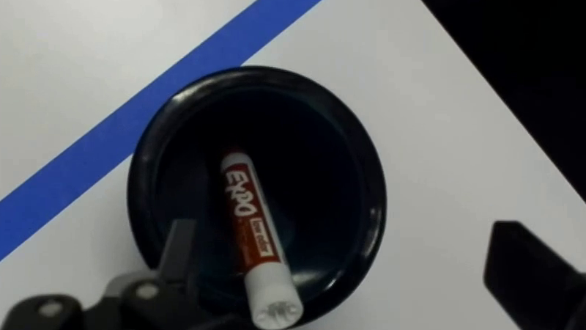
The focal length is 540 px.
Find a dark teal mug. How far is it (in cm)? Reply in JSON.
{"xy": [374, 205], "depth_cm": 21.7}
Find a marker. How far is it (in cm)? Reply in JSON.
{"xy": [256, 235], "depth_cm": 21.5}
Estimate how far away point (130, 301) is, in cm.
11.2
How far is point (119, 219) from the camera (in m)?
0.291
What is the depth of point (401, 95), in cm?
32.8
